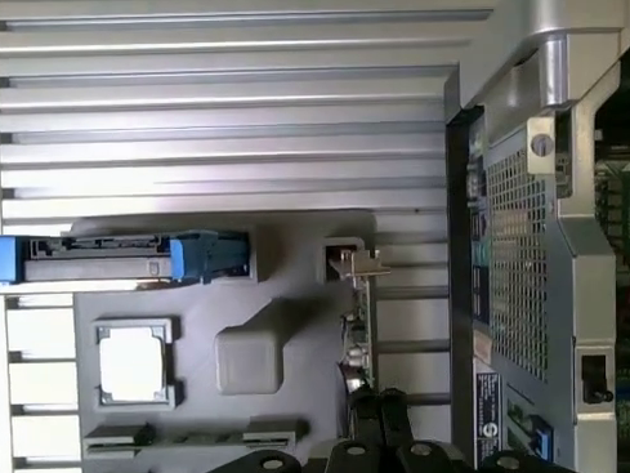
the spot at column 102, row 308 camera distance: 365 mm
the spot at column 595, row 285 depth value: 193 mm
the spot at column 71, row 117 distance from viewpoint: 379 mm
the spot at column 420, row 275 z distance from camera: 363 mm
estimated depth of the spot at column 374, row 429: 125 mm
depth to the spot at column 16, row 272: 213 mm
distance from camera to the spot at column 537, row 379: 230 mm
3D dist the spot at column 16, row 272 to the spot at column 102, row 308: 159 mm
